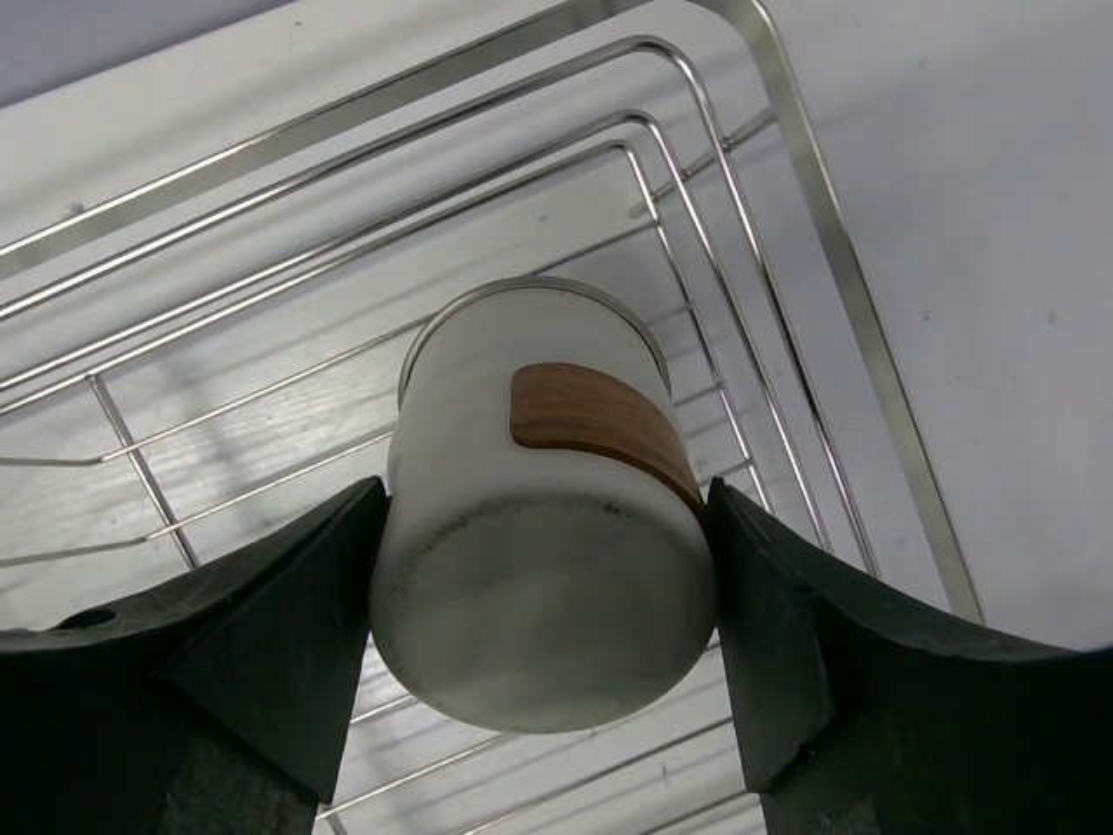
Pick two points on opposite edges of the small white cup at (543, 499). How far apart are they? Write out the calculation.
Actual size: about 10.6 cm
Edge pixels: (543, 279), (543, 733)
Size in the image = 733 - 279 = 454 px
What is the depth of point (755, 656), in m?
0.11
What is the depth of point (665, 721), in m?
0.28
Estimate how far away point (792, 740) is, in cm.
9.1
